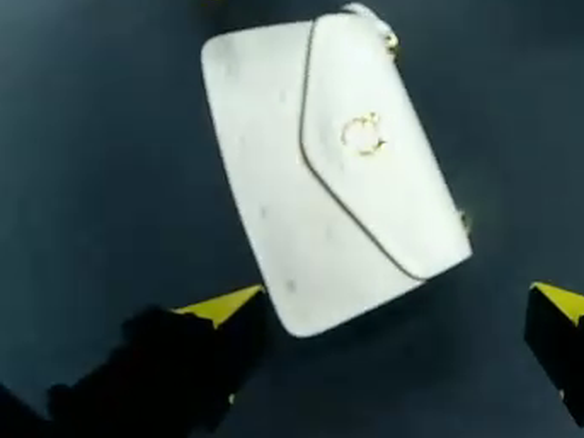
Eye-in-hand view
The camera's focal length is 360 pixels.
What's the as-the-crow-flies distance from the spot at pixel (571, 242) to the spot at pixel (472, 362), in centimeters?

Approximately 14.7 cm.

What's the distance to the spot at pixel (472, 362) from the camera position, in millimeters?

Approximately 252 mm.

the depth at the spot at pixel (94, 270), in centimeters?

Approximately 27.1 cm.

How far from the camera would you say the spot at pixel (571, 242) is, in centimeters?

Approximately 26.2 cm.

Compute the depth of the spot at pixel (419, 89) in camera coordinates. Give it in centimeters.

Approximately 28.6 cm.

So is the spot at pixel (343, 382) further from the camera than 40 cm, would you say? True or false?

False.

